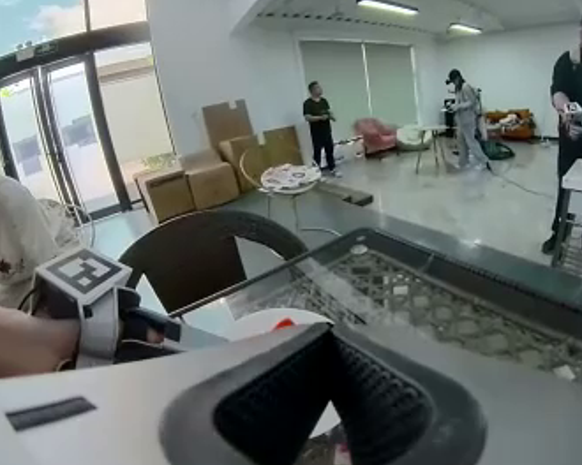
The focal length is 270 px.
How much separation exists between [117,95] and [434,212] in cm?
428.5

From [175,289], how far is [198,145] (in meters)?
3.457

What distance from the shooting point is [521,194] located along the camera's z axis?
215.9 cm

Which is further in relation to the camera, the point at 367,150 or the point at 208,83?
the point at 367,150

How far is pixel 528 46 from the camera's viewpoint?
291.2 centimetres

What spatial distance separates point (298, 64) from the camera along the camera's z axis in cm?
384.0

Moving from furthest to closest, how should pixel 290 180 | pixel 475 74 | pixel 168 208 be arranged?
pixel 475 74
pixel 168 208
pixel 290 180

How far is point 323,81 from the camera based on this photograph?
417.7cm

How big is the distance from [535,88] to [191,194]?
19.418 ft

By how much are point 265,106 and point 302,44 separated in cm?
128.4

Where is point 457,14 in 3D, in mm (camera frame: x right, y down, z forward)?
(2786, -3727, 3087)

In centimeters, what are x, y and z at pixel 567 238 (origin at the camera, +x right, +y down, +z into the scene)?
(159.6, 10.0, 108.0)

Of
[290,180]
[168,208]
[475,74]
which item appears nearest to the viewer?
[290,180]

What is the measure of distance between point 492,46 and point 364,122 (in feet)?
10.193

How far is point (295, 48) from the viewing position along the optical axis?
146.05 inches

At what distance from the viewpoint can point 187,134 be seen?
361.2 centimetres

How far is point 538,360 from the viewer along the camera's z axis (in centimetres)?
19.3

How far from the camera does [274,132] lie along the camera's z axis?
13.123 ft

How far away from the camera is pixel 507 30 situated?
3.081 metres

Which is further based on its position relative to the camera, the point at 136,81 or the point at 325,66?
the point at 325,66

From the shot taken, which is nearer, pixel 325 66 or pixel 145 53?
pixel 145 53

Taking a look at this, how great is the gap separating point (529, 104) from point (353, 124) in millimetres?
3512

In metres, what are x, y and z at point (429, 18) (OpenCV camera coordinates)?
(2.388, -3.818, 3.413)
